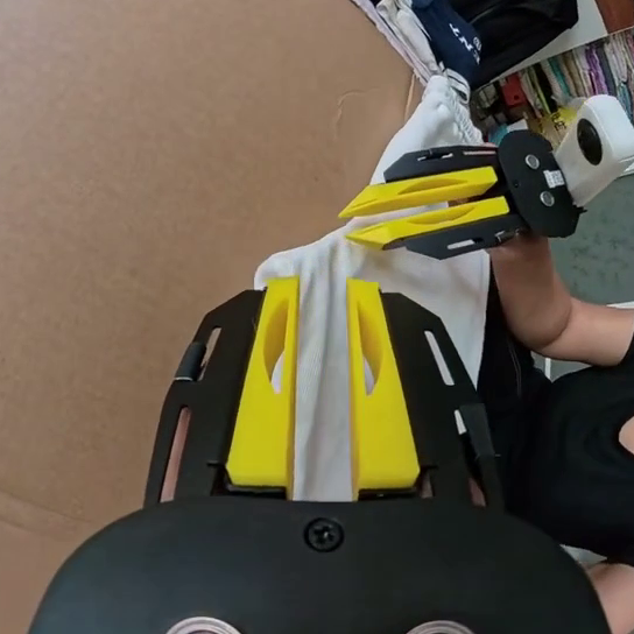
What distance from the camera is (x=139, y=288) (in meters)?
0.212

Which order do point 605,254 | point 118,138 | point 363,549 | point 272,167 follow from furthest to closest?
point 605,254 > point 272,167 > point 118,138 > point 363,549

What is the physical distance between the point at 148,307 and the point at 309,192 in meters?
0.184

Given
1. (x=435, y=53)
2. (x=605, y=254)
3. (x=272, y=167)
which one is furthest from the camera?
(x=605, y=254)

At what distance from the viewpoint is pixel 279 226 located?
0.919ft

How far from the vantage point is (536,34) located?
3.630ft

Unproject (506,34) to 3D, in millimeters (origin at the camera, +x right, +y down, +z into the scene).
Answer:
(1069, -1519, 1191)

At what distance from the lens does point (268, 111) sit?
28.4 cm

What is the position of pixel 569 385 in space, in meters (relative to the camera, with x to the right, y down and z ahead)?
(0.487, 0.143, 0.522)

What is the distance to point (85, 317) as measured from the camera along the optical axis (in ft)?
0.614

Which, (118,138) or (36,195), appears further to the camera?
(118,138)

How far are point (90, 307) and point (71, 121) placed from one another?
141 millimetres

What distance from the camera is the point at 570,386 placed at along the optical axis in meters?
0.516

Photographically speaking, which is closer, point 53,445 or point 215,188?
point 53,445

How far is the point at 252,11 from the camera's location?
28.1 centimetres

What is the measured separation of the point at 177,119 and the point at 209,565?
0.296 m

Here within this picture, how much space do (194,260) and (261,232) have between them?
0.064 meters

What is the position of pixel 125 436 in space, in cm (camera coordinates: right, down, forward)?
(-13.2, 8.6, 19.8)

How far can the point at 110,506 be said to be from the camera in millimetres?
184

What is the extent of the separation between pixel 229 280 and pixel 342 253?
110 mm

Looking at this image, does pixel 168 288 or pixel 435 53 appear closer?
pixel 168 288

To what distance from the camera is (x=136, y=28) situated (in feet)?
0.656

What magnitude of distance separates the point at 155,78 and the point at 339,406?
350 millimetres
